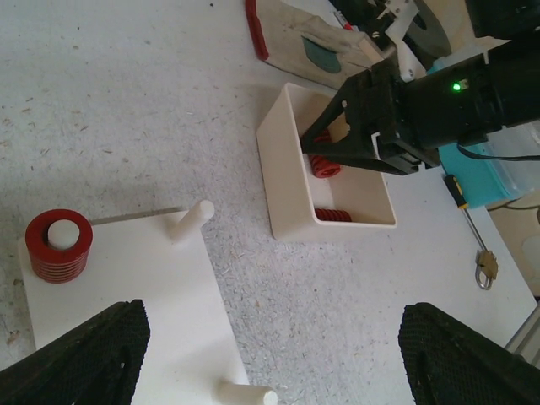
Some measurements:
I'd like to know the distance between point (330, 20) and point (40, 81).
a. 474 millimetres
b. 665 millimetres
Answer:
a. 474 millimetres
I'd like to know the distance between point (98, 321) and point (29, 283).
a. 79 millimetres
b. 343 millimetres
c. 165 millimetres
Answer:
c. 165 millimetres
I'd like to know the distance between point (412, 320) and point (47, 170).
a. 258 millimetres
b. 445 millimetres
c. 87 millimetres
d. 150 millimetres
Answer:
a. 258 millimetres
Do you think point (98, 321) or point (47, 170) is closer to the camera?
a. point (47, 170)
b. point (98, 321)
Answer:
b. point (98, 321)
